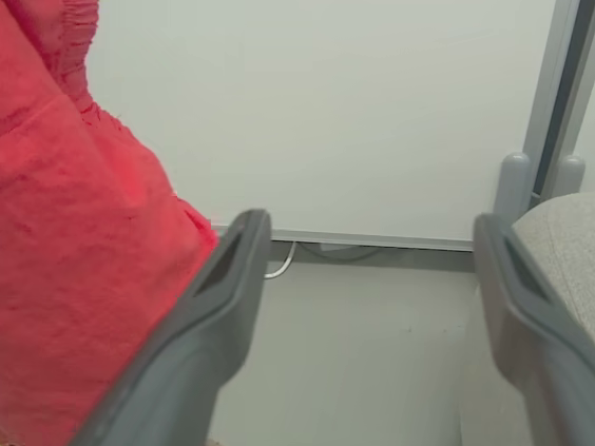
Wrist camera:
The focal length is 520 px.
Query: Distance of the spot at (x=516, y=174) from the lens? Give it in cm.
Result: Its depth is about 71.3 cm.
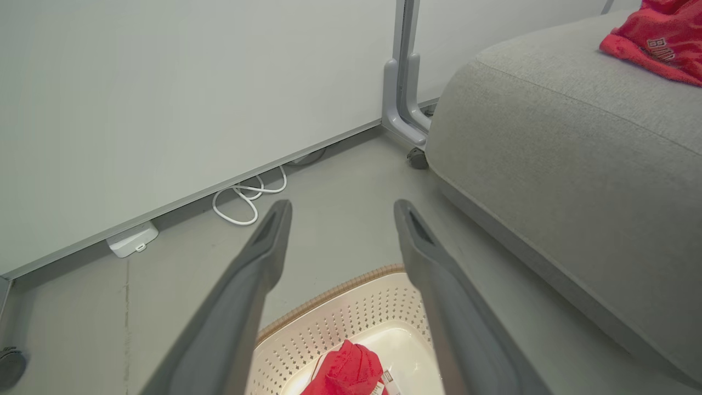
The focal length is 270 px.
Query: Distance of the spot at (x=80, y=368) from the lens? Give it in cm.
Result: Its depth is about 42.4 cm.
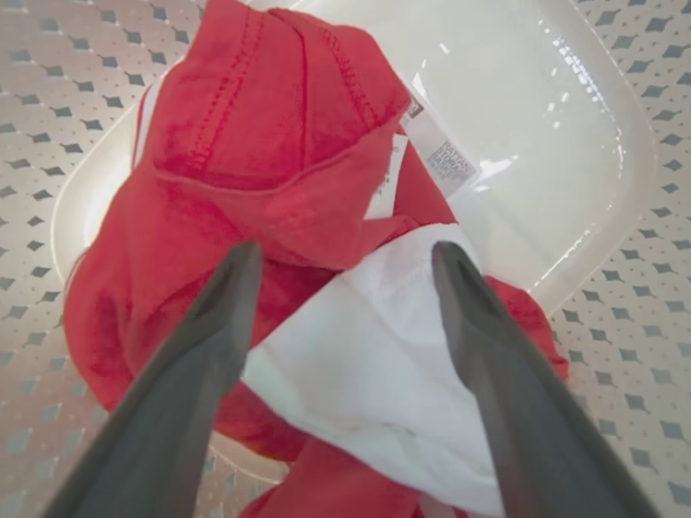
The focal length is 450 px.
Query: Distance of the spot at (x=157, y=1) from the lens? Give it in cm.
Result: Its depth is about 15.3 cm.
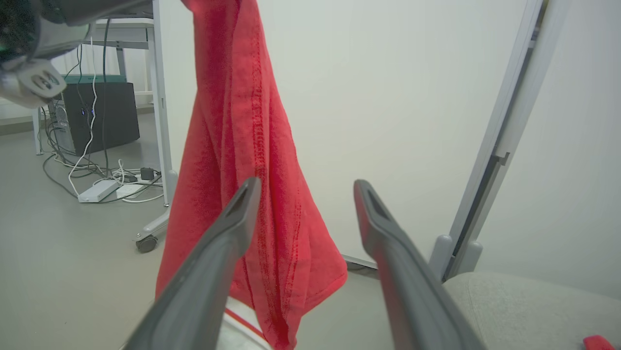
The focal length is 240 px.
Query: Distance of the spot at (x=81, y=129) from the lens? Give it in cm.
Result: Its depth is about 146.6 cm.
